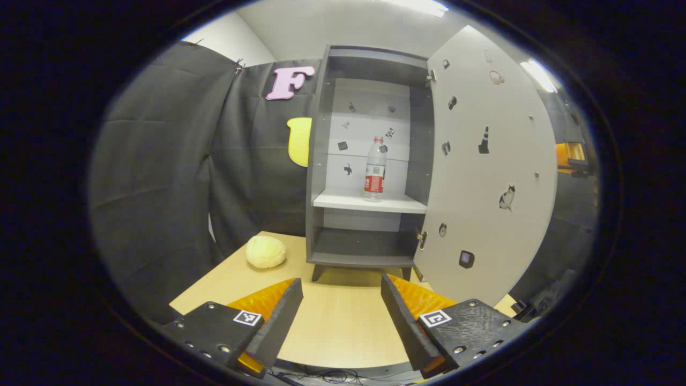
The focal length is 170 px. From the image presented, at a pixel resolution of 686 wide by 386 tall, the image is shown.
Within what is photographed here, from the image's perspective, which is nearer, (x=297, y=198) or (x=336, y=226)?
(x=336, y=226)

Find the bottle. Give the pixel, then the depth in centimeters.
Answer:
(375, 169), 51.8 centimeters

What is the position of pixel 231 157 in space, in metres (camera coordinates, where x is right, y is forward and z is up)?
(-0.653, 0.829, 0.258)

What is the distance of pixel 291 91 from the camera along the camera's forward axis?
0.824 m

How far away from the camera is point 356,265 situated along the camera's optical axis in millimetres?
499

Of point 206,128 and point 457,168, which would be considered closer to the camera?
point 457,168

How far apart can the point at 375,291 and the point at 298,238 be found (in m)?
0.553

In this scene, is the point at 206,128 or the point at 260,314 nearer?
the point at 260,314

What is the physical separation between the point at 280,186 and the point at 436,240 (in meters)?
0.791

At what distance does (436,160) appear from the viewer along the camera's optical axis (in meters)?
0.433

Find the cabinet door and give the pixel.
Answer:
(485,171)

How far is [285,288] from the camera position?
0.384 feet

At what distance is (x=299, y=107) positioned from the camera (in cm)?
83.7

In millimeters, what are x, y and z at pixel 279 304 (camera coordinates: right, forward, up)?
(-44, 92, -87)

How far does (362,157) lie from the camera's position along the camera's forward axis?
2.386ft

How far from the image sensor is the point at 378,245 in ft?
2.037

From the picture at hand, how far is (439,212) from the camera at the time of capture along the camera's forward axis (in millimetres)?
398

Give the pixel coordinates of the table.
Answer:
[332,327]

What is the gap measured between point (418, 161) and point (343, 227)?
45.4 cm

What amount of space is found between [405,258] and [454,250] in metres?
0.253
